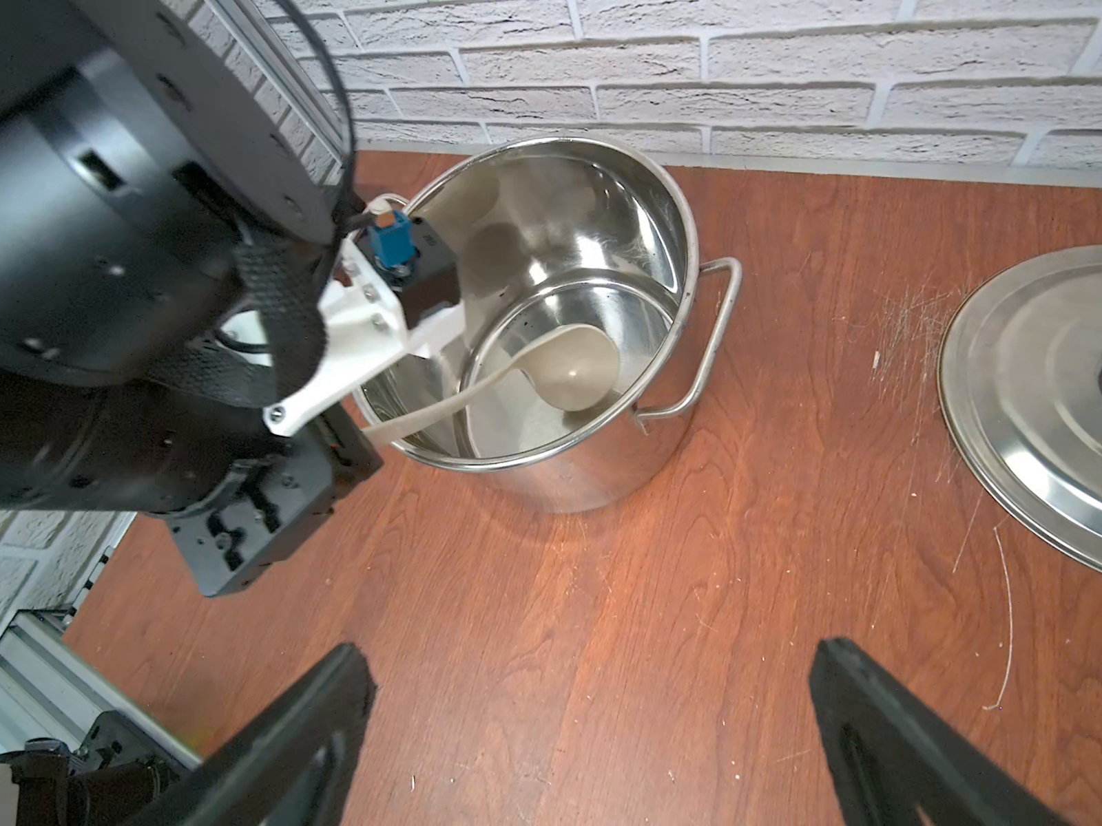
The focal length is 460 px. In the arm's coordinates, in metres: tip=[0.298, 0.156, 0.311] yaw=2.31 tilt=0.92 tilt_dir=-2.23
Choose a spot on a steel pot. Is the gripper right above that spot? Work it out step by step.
Steel pot: pixel (564, 219)
Going straight down, the gripper lands at: (685, 647)
Error right in the image: about -0.081 m
Error up in the image: about 0.342 m
Image right, in the arm's axes = (cos(yaw), sin(yaw)) = (cos(2.31), sin(2.31)) = (-0.674, 0.739)
Image up, in the arm's axes = (-sin(yaw), cos(yaw)) = (-0.739, -0.674)
Move = error right * image right + error up * image up = -0.081 * (-0.674, 0.739) + 0.342 * (-0.739, -0.674) = (-0.198, -0.290) m
Target = tip + move = (0.298, 0.156) + (-0.198, -0.290) = (0.100, -0.134) m
Distance to move = sqrt((-0.198)^2 + (-0.290)^2) = 0.351 m
Lined up (within 0.02 m)? 0.351 >= 0.02, so no
